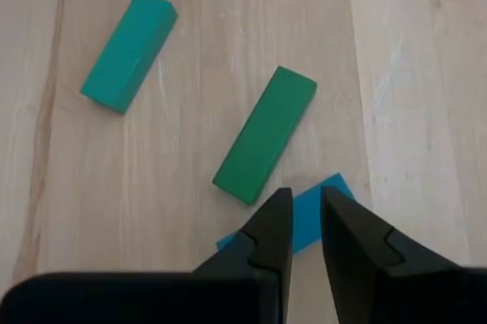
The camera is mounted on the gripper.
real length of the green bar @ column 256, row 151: 73 mm
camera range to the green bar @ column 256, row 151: 178 mm
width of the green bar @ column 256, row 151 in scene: 23 mm
